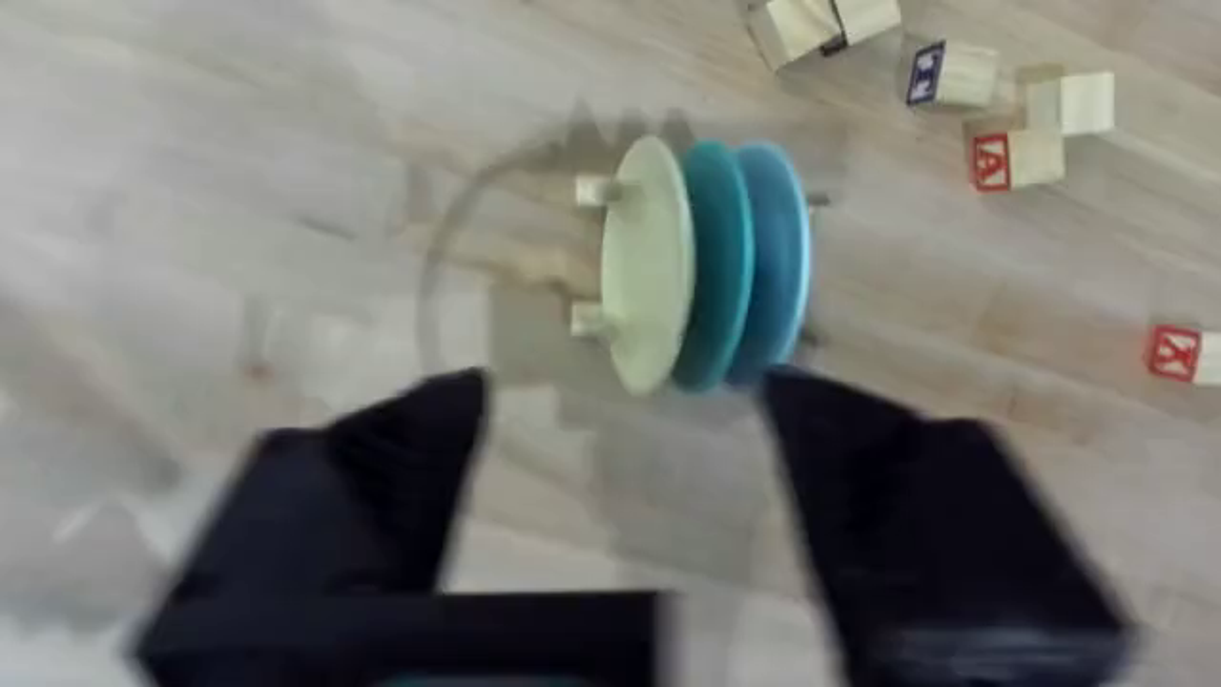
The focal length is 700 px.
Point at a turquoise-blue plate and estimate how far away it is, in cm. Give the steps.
Pixel: (710, 161)
Opposite edges: (711, 389), (722, 143)
Size in pixels = sqrt((722 - 711)**2 + (389 - 143)**2) = 246 px
True size ~ 10.5 cm
Depth = focal length * true size / size in pixels = 700 * 10.5 / 246 = 29.9 cm
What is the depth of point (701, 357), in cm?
30.5
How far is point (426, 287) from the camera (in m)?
0.367
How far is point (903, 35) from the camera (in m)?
0.373
